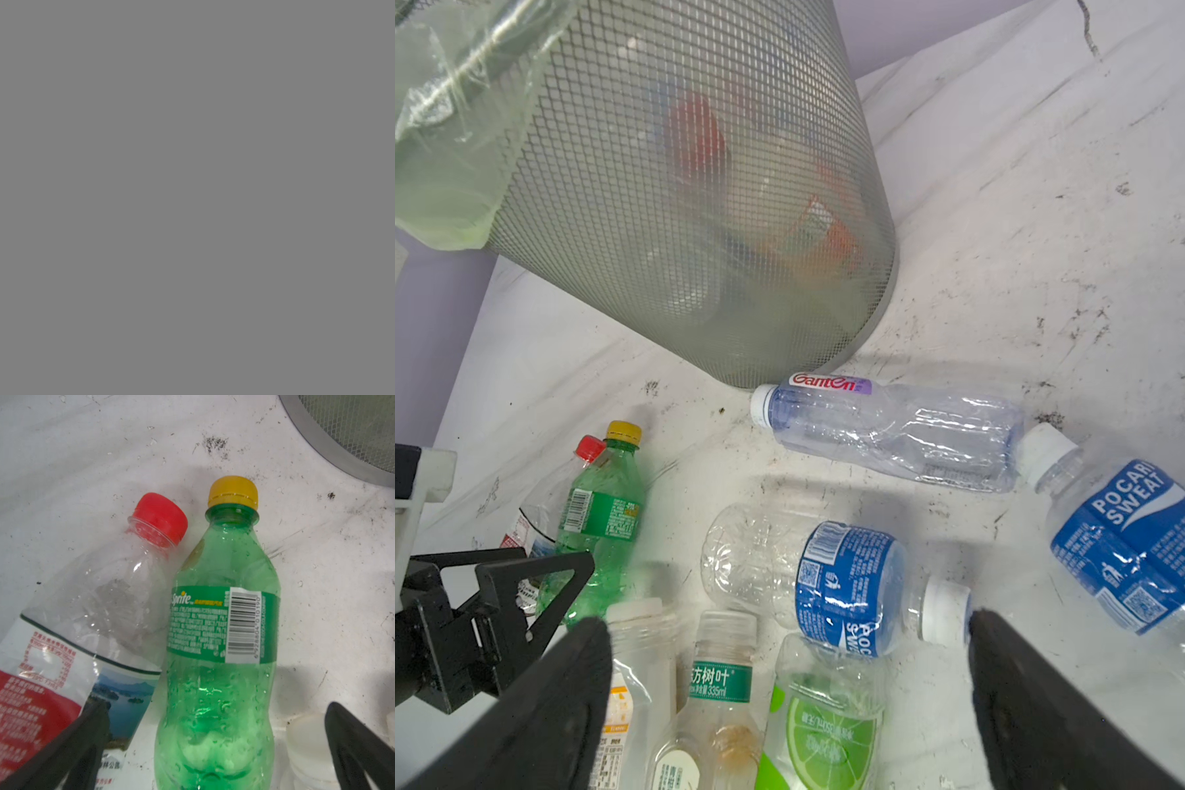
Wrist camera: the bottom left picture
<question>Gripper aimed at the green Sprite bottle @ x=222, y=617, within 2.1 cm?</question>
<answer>No</answer>
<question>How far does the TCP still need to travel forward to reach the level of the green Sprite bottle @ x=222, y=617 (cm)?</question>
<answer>Roughly 2.1 cm</answer>
